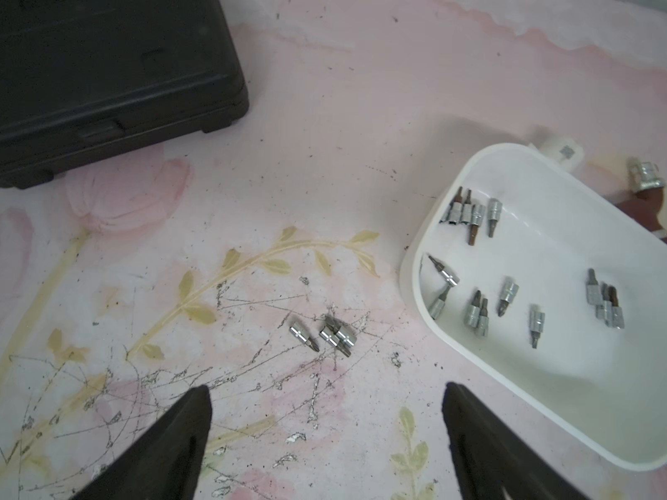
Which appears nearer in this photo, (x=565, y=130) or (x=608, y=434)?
(x=608, y=434)

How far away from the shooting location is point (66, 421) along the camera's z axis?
0.759 feet

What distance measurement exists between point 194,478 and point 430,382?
0.764ft

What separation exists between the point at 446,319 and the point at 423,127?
0.184 meters

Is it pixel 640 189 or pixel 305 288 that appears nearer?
pixel 305 288

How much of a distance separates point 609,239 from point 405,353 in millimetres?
205

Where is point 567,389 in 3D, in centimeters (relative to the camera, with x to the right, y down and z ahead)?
(22.6, 12.6, 28.0)

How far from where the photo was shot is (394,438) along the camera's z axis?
10.26 inches

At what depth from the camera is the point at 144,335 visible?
245 mm

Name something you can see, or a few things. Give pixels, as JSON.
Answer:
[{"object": "white storage box", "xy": [408, 277]}]

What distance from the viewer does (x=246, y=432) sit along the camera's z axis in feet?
0.810

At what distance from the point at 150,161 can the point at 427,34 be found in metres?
0.315

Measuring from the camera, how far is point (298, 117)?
0.281 meters

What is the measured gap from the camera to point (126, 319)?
0.802ft

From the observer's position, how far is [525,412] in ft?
0.908

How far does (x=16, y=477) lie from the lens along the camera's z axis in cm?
22.3

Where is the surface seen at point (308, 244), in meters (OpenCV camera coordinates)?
(-0.024, -0.005, 0.270)
